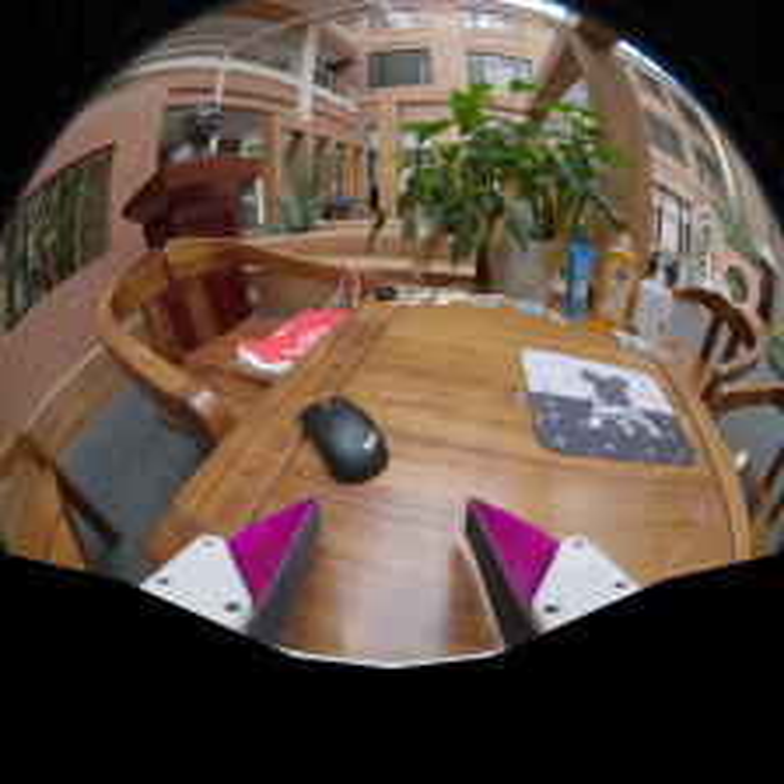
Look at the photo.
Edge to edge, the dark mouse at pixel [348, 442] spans 0.051 metres.
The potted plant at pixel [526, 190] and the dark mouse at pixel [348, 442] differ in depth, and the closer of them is the dark mouse.
